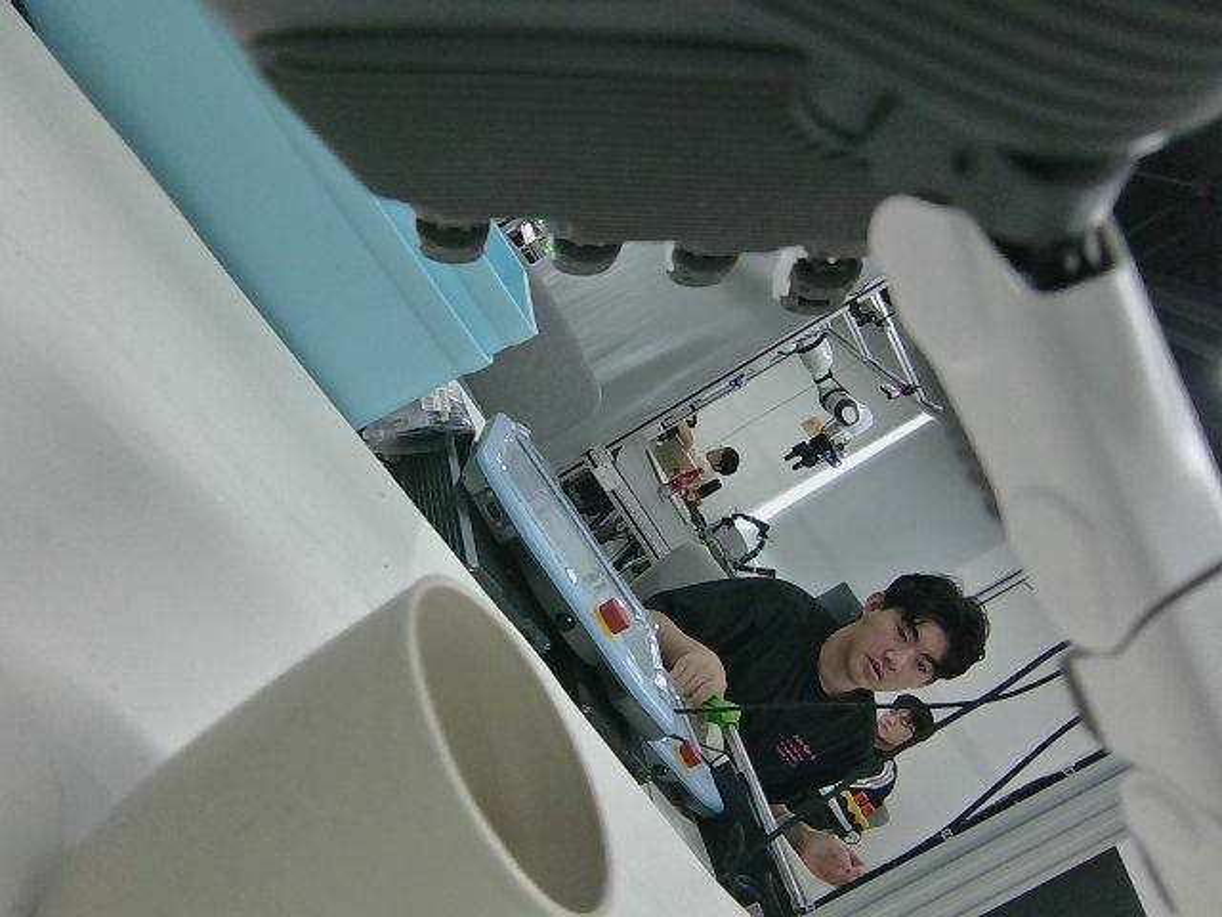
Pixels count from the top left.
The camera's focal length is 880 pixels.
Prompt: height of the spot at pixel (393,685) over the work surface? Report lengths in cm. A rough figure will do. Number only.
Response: 10

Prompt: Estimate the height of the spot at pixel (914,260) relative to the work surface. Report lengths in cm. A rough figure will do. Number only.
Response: 20

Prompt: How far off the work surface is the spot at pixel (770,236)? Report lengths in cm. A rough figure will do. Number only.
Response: 19

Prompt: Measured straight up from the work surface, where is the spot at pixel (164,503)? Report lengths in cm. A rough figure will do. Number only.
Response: 0

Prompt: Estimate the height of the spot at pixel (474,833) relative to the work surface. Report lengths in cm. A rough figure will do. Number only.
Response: 11

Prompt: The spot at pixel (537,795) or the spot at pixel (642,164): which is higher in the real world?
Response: spot at pixel (642,164)

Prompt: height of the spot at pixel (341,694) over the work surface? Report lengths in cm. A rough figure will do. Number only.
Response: 9

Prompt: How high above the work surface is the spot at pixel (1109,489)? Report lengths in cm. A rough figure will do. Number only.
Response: 20

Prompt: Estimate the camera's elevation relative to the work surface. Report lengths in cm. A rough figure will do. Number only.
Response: 17

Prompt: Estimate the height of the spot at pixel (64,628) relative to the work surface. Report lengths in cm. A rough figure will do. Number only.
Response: 0

